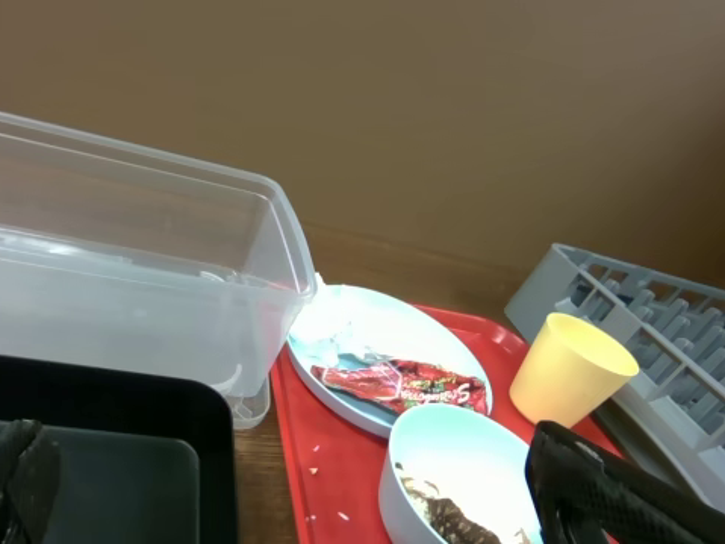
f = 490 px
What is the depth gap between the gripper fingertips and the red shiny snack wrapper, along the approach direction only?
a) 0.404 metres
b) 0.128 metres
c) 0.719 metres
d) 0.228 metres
d)
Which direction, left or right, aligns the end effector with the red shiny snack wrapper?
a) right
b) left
a)
